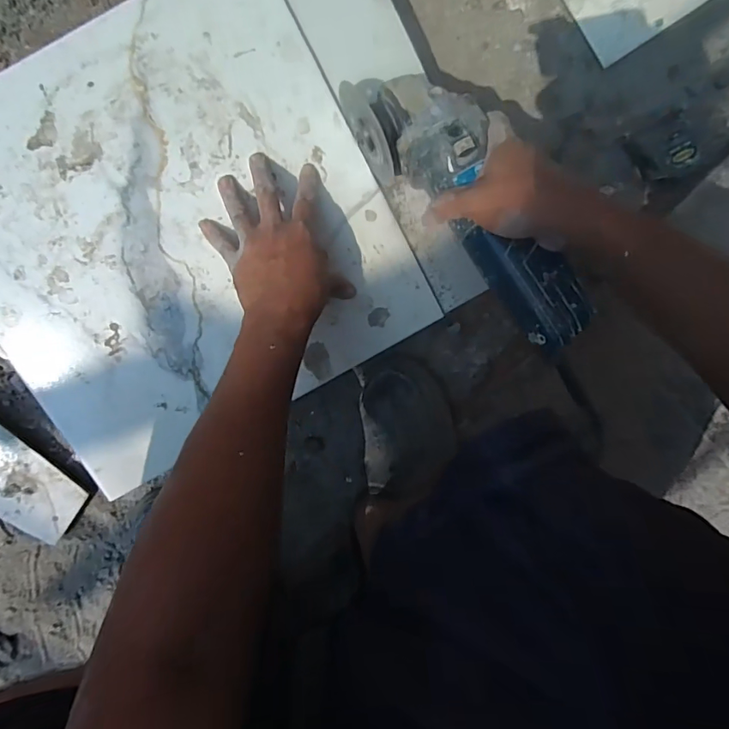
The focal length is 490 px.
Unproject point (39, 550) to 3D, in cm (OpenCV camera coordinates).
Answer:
(-41.5, 23.2, 62.0)

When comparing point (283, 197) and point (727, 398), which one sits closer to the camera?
point (727, 398)

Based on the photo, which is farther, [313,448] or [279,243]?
[313,448]

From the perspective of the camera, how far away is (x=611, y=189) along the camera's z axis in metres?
0.617

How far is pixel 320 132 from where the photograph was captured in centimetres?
44.8

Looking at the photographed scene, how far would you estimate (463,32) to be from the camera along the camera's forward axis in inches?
20.26

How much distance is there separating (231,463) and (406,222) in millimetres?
306

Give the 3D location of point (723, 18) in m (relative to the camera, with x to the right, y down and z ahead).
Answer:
(0.396, -0.388, 0.546)

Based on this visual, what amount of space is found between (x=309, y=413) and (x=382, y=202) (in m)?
0.289

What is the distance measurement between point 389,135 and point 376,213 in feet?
0.272

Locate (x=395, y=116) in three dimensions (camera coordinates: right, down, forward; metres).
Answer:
(0.026, -0.214, 0.404)

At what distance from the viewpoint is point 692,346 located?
0.335 m

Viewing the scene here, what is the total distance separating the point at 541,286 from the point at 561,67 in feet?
1.005

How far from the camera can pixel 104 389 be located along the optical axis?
18.87 inches

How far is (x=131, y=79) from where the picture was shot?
15.99 inches

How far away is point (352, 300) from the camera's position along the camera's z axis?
0.501m

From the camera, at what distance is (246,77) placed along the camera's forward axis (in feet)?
1.386

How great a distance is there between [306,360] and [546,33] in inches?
17.12

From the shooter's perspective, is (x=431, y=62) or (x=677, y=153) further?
(x=677, y=153)

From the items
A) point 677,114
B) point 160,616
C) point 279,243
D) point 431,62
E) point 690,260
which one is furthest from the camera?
point 677,114

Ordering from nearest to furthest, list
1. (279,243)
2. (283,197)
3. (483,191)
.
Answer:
(483,191) → (279,243) → (283,197)

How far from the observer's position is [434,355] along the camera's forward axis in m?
0.607

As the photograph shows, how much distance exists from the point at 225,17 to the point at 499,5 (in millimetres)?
301
